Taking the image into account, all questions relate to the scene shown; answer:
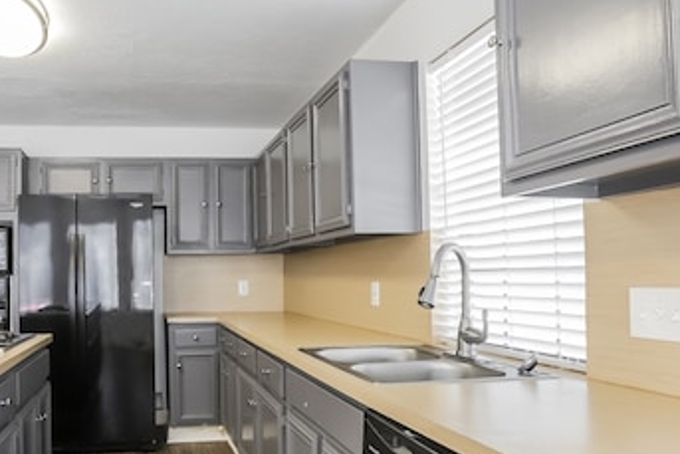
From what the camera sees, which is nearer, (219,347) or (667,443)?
(667,443)

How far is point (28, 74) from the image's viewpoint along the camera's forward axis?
3.26 m

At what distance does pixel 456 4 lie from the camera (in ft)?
7.75

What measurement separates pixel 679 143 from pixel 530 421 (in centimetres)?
54

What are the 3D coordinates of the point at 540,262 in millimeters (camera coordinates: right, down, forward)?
(600, 120, 1958)

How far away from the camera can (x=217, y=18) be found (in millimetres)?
2787

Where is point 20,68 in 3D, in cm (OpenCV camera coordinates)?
(-185, -93, 317)

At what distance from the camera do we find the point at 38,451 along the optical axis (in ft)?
7.89

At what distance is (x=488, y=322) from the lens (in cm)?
217

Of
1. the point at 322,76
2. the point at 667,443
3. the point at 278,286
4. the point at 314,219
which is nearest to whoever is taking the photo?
the point at 667,443

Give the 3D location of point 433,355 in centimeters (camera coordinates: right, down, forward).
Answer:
(33, 48, 222)

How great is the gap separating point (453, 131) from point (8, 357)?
1913 mm

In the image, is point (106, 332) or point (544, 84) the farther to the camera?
point (106, 332)

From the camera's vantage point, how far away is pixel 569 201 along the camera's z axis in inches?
72.5

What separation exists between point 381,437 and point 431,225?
1283mm

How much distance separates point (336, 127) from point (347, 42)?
0.74m

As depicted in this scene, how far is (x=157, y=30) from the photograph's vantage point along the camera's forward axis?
2.85 m

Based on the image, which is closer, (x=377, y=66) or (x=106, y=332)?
(x=377, y=66)

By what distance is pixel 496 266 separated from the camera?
218 cm

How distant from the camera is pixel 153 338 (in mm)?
3816

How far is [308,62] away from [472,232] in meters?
1.65

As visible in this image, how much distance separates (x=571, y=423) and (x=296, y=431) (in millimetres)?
1215

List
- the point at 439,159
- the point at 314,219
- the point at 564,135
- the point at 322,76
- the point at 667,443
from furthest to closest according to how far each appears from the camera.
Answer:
the point at 322,76 > the point at 314,219 > the point at 439,159 > the point at 564,135 > the point at 667,443
